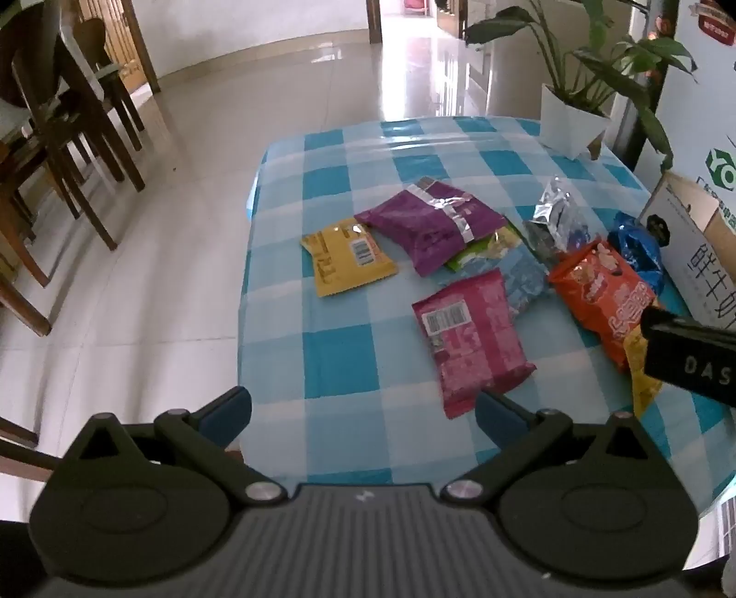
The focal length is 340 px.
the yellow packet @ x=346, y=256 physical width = 0.058 m
